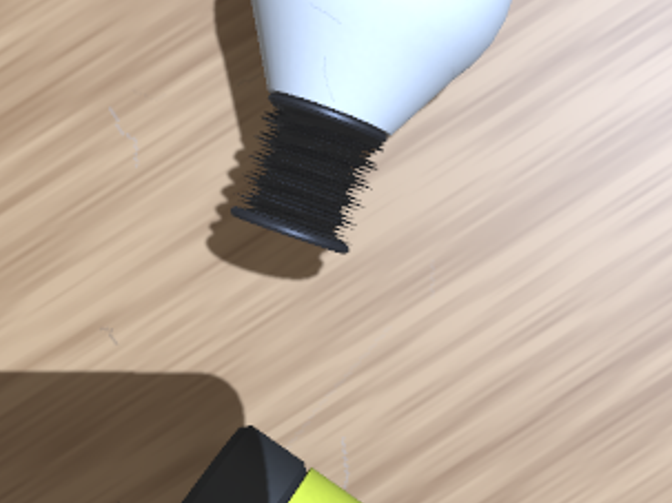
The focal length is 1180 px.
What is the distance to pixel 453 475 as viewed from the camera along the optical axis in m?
0.145

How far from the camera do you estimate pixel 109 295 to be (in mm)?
148

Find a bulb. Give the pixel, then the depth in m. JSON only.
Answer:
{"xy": [364, 1], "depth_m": 0.118}

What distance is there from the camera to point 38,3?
148mm

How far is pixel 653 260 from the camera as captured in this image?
0.143m
